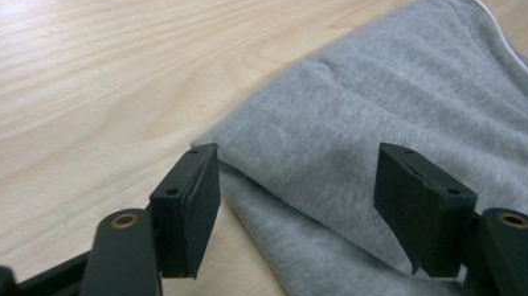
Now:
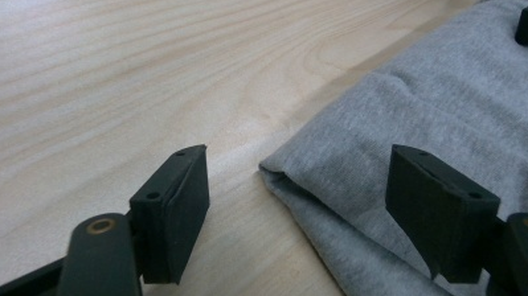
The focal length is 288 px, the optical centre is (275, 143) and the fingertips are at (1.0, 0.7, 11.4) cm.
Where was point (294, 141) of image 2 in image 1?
[217, 122]
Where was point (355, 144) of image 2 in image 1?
[271, 121]
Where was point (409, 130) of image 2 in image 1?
[323, 107]
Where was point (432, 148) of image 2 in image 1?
[341, 120]
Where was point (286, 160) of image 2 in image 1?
[207, 138]
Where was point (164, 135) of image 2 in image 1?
[105, 125]
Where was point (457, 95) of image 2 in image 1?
[378, 79]
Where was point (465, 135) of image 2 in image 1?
[373, 111]
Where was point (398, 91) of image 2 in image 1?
[319, 76]
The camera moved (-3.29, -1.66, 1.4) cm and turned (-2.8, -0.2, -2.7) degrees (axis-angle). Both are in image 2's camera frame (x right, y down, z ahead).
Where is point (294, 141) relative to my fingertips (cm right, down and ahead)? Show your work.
Same point in image 1: (217, 122)
Lens distortion: small
Without the rotation = (217, 122) rotated by (2.8, 0.2, 2.7) degrees = (219, 105)
Disparity in x = 219 - 294 = -75 px
Pixels from centre = 219 - 275 = -56 px
Depth = (focal length * move right - pixels from centre * move ahead) / disparity = (288 * (-3.29) - (-56) * 1.4) / (-75) = (-947.52 - (-78.4)) / (-75) = -869.12 / (-75) = 11.6 cm
Right of the camera = (x - centre x) * depth / focal length = (294 - 275) * 11.6 / 288 = 0.8 cm
Down from the camera = (y - centre y) * depth / focal length = (141 - 143) * 11.6 / 288 = -0.1 cm
From the fingertips = (right, down, depth) - fingertips = (0.8, -0.1, 11.6) - (1.0, 0.7, 11.4) = (-0.2, -0.8, 0.2) cm
Would the fingertips close on that exact spot? yes
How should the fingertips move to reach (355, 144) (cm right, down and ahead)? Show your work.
Same point in image 1: (271, 121)
Lens distortion: small
Without the rotation = (271, 121) rotated by (2.8, 0.2, 2.7) degrees = (273, 107)
Disparity in x = 273 - 355 = -82 px
Pixels from centre = 273 - 275 = -2 px
Depth = (focal length * move right - pixels from centre * move ahead) / disparity = (288 * (-3.29) - (-2) * 1.4) / (-82) = (-947.52 - (-2.8)) / (-82) = -944.72 / (-82) = 11.5 cm
Right of the camera = (x - centre x) * depth / focal length = (355 - 275) * 11.5 / 288 = 3.2 cm
Down from the camera = (y - centre y) * depth / focal length = (144 - 143) * 11.5 / 288 = 0.0 cm
From the fingertips = (right, down, depth) - fingertips = (3.2, 0.0, 11.5) - (1.0, 0.7, 11.4) = (2.2, -0.7, 0.1) cm
Would the fingertips close on that exact spot? maybe
